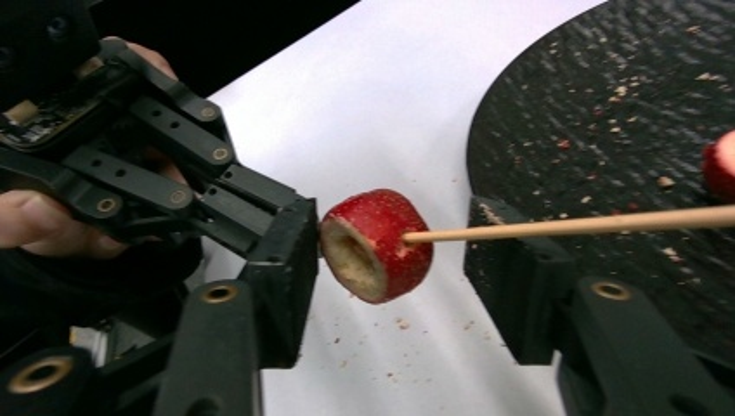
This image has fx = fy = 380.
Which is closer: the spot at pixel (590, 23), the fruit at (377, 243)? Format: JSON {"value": "fruit at (377, 243)"}
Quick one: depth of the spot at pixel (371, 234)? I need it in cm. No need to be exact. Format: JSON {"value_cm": 8}
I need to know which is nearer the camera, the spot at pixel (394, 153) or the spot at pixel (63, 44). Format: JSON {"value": "spot at pixel (63, 44)"}
